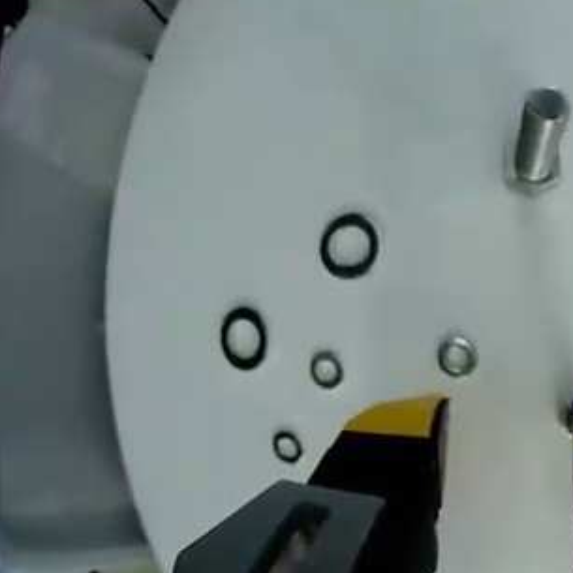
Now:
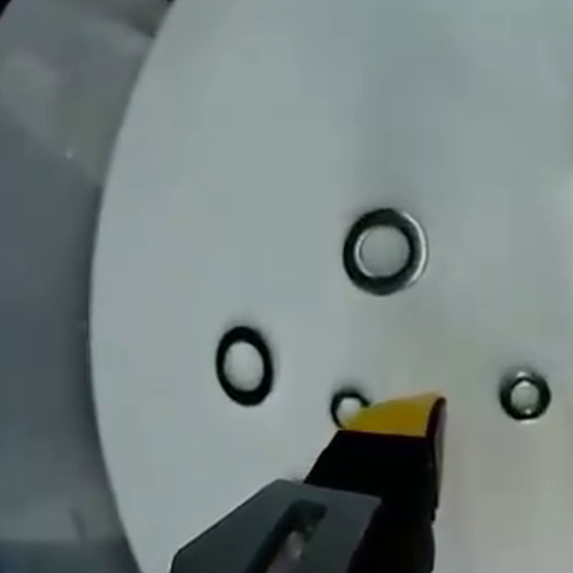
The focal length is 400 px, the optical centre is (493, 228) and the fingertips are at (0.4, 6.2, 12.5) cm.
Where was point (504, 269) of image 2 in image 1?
[441, 260]
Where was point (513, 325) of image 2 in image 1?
[450, 304]
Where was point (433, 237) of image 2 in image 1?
[385, 235]
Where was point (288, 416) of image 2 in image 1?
[278, 376]
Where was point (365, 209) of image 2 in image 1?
[336, 214]
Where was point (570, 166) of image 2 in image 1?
[493, 174]
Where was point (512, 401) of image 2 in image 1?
[446, 361]
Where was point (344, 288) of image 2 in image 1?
[321, 274]
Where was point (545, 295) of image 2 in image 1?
[473, 281]
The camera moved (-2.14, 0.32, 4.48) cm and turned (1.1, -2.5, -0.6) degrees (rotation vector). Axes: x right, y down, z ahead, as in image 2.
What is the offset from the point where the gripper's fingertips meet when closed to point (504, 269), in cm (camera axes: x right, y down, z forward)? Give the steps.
In image 1: (441, 260)
Lens distortion: small
Corrected for the turn = (441, 260) rotated by (-1.1, 2.5, 0.6) degrees = (458, 267)
Disparity in x = 458 - 504 = -46 px
Pixels from centre = 458 - 493 = -35 px
Depth = (focal length * move right - pixels from centre * move ahead) / disparity = (400 * (-2.14) - (-35) * 4.48) / (-46) = (-856 - (-156.8)) / (-46) = -699.2 / (-46) = 15.2 cm
Right of the camera = (x - centre x) * depth / focal length = (504 - 493) * 15.2 / 400 = 0.4 cm
Down from the camera = (y - centre y) * depth / focal length = (269 - 228) * 15.2 / 400 = 1.6 cm
From the fingertips = (right, down, depth) - fingertips = (0.4, 1.6, 15.2) - (0.4, 6.2, 12.5) = (0.0, -4.6, 2.7) cm
If I closed now, would that point be between the fingertips? no
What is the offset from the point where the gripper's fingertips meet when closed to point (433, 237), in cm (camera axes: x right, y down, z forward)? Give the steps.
In image 1: (385, 235)
Lens distortion: small
Corrected for the turn = (385, 235) rotated by (-1.1, 2.5, 0.6) degrees = (403, 242)
Disparity in x = 403 - 433 = -30 px
Pixels from centre = 403 - 493 = -90 px
Depth = (focal length * move right - pixels from centre * move ahead) / disparity = (400 * (-2.14) - (-90) * 4.48) / (-30) = (-856 - (-403.2)) / (-30) = -452.8 / (-30) = 15.1 cm
Right of the camera = (x - centre x) * depth / focal length = (433 - 493) * 15.1 / 400 = -2.3 cm
Down from the camera = (y - centre y) * depth / focal length = (237 - 228) * 15.1 / 400 = 0.3 cm
From the fingertips = (right, down, depth) - fingertips = (-2.3, 0.3, 15.1) - (0.4, 6.2, 12.5) = (-2.7, -5.9, 2.6) cm
If I closed now, would that point be between the fingertips? no
